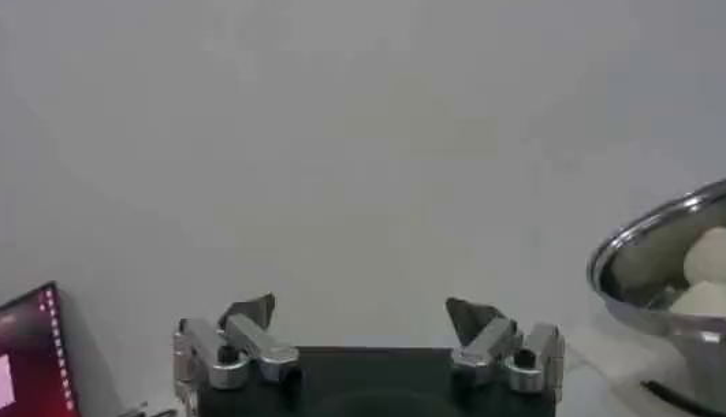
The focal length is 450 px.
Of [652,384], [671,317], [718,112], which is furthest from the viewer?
[718,112]

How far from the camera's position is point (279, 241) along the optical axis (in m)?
0.67

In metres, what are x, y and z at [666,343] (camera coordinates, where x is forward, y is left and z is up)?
(0.295, -0.191, -0.085)

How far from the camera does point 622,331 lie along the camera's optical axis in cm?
33.1

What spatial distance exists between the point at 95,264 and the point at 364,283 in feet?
1.44

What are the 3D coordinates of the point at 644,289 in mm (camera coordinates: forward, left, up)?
(430, -260, -74)

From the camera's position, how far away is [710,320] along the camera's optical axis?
0.26 metres

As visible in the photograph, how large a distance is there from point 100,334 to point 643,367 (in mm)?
754

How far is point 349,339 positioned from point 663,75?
0.56 meters

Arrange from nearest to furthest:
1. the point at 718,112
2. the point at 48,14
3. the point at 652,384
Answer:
the point at 652,384 → the point at 718,112 → the point at 48,14

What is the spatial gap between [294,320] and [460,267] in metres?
0.26

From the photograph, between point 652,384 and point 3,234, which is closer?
point 652,384

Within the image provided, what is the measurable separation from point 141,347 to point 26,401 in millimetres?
189

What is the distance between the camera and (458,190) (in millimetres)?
633

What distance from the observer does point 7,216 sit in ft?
2.36

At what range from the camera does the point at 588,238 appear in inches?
24.67

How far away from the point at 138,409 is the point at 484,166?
63.5 centimetres

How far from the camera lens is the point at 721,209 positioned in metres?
0.44

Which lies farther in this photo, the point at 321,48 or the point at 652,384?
the point at 321,48

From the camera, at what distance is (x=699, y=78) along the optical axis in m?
0.58

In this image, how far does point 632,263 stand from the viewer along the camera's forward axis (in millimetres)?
434

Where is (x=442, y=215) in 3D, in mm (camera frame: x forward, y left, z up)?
(640, -110, -9)

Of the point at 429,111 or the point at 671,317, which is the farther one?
the point at 429,111
